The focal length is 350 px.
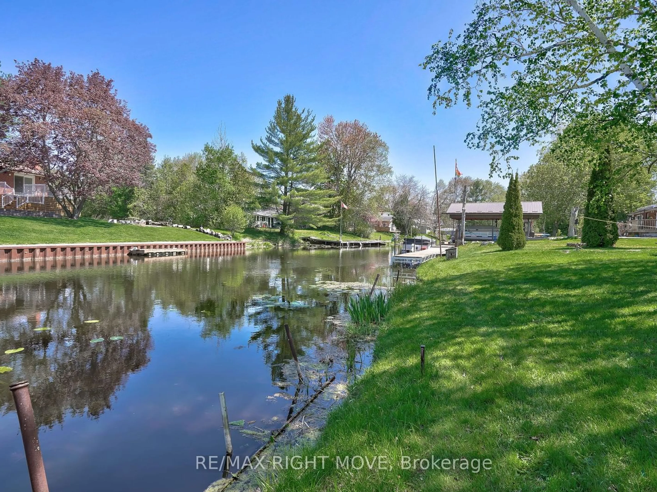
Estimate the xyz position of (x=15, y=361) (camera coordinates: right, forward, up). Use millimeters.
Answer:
(-5612, 6610, -2076)

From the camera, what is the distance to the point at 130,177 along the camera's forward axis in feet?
105

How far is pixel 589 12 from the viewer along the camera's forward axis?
821cm

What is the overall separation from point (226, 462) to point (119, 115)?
37267 mm

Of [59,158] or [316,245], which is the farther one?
[316,245]

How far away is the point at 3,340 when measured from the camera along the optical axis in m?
7.69

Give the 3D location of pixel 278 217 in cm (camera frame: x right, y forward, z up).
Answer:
(-614, 4467, 365)

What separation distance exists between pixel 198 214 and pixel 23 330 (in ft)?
117

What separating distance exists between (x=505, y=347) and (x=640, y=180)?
7045mm

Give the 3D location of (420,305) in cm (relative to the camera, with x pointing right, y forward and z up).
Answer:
(236, 886, -150)

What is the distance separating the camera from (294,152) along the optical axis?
46.2 m

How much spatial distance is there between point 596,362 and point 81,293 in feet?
47.5

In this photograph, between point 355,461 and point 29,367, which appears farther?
point 29,367

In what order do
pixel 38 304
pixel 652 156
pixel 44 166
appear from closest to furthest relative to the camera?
pixel 652 156 → pixel 38 304 → pixel 44 166

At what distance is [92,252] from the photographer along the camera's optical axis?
2390cm

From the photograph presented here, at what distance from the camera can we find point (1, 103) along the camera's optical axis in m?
26.3

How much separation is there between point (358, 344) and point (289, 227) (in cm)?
3936

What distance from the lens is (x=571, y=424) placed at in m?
3.08

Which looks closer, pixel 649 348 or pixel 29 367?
pixel 649 348

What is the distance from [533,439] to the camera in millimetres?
3004

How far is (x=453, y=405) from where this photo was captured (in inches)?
147

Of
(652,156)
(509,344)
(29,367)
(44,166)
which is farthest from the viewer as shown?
(44,166)

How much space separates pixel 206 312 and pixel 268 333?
10.0 ft
